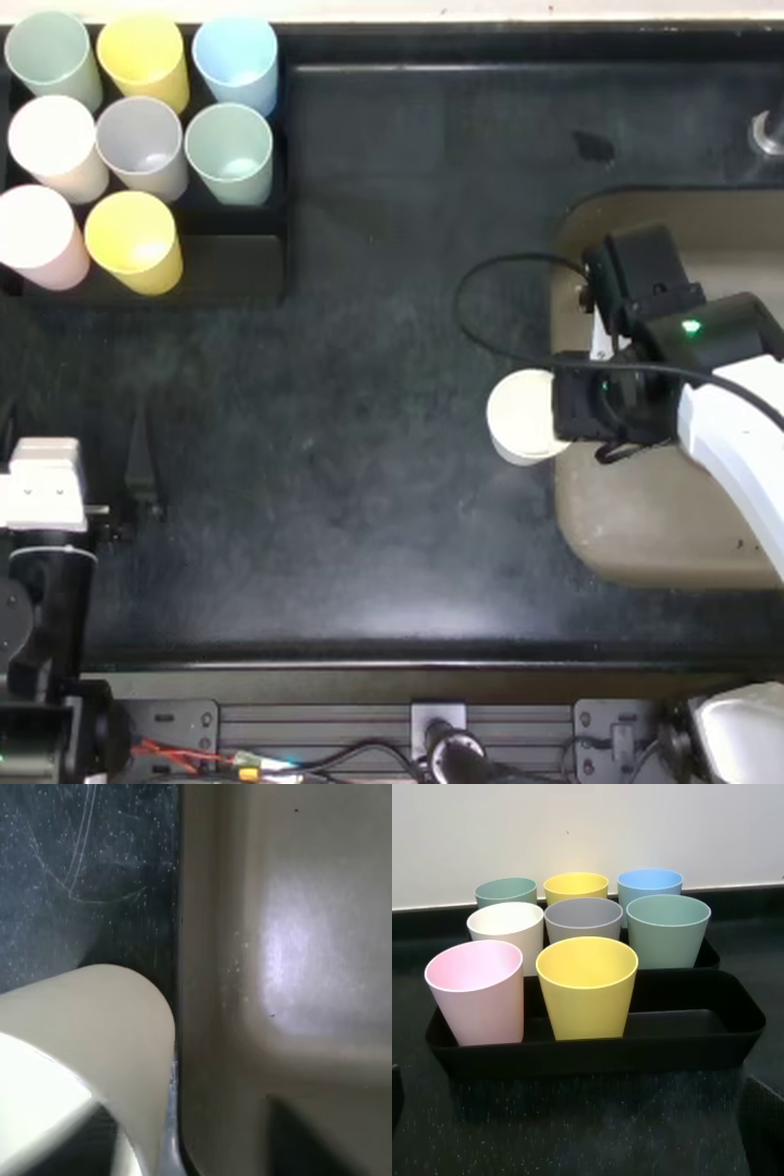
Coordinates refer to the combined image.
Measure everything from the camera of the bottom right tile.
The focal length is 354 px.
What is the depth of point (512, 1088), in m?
0.284
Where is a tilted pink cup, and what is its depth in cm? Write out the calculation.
Location: (476, 991)
Endpoints: (433, 995), (522, 990)
Apparent span = sqrt((522 - 433)**2 + (995 - 990)**2) = 89 px
Real span ~ 6.8 cm
Distance = focal length * real span / apparent span = 354 * 6.8 / 89 = 27.0 cm
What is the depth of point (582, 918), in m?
0.386
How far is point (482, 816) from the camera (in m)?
0.471
